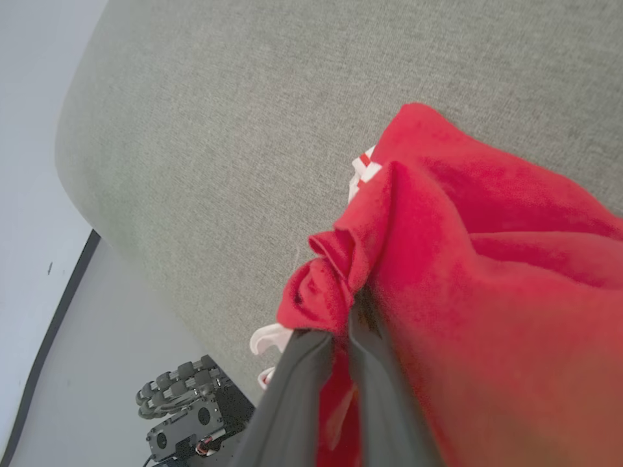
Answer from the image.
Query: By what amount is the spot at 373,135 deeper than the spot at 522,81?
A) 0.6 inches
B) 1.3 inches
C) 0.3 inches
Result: B
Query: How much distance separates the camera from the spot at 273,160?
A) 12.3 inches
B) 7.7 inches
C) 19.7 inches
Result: B
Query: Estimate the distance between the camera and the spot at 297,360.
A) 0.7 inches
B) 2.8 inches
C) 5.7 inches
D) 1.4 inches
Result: B
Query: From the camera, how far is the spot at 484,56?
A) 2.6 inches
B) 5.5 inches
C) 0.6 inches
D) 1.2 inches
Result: B
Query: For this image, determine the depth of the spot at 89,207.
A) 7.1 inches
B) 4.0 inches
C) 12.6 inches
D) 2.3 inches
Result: C
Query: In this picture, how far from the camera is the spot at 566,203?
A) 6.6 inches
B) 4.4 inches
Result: B
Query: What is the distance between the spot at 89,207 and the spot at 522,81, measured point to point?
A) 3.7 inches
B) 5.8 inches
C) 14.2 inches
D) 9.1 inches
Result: C
